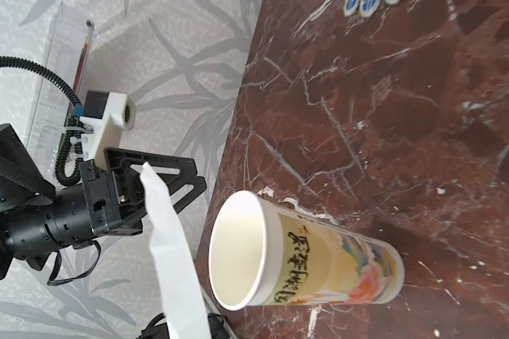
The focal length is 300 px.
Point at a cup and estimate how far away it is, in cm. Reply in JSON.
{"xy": [282, 258], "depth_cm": 21.4}
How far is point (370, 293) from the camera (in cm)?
27.1
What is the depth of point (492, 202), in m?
0.236
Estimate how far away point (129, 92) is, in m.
0.669
